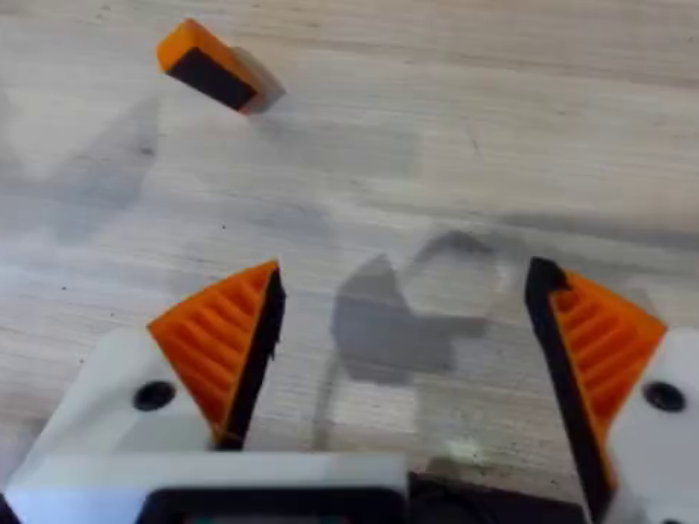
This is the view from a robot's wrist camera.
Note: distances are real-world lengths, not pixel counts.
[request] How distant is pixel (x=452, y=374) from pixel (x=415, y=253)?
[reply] 7.5cm
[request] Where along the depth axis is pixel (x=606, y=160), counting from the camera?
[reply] 28.8cm
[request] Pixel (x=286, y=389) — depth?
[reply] 33.4cm
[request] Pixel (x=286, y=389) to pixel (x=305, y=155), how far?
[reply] 14.4cm
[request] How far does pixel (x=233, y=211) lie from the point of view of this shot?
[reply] 33.6cm
